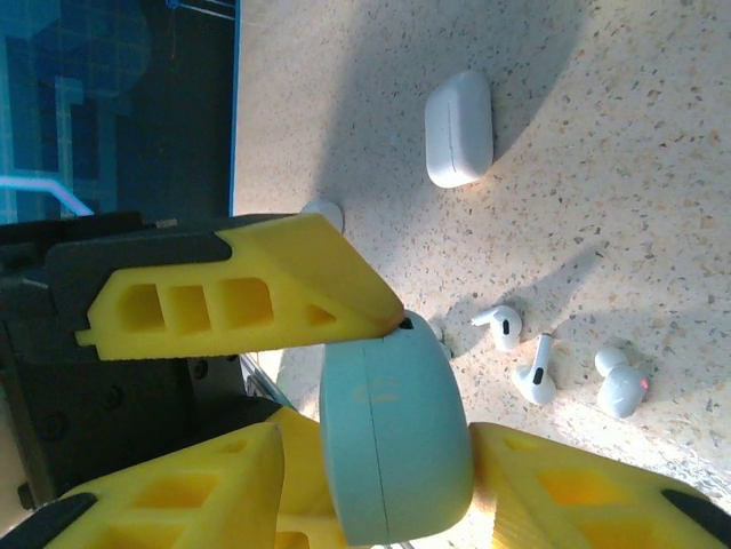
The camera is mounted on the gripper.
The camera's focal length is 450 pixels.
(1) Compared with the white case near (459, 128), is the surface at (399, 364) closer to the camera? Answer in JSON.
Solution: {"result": true}
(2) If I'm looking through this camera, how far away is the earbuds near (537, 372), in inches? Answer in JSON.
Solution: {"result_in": 8.0}
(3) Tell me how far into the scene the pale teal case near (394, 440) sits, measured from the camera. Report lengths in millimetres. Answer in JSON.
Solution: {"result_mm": 75}
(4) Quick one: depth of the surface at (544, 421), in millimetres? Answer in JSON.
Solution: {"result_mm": 218}
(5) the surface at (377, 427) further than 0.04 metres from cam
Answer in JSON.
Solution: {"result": true}
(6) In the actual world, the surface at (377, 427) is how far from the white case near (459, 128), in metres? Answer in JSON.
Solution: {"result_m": 0.196}
